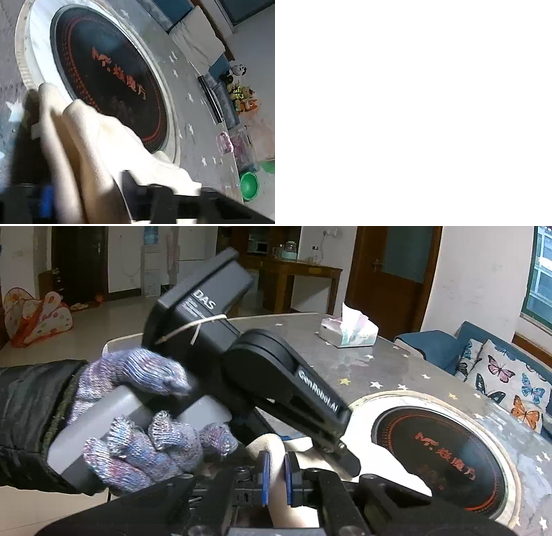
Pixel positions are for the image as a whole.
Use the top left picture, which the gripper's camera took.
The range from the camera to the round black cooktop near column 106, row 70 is 30.6 centimetres.
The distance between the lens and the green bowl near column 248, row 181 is 192.7 centimetres.
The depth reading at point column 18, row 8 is 20.9 centimetres.
